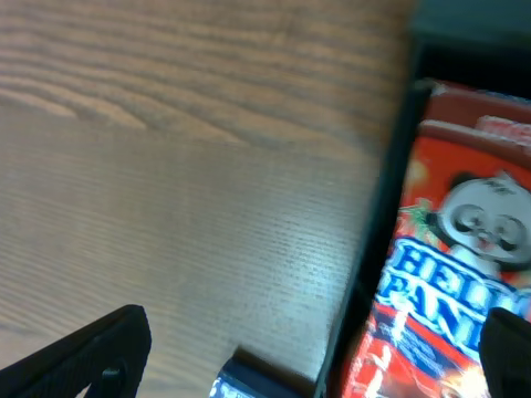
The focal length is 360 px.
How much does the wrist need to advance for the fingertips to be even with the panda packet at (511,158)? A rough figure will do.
41 mm
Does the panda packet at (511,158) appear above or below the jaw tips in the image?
above
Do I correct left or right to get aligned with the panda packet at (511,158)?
right
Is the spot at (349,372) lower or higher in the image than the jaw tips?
lower
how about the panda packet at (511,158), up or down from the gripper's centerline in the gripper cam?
up
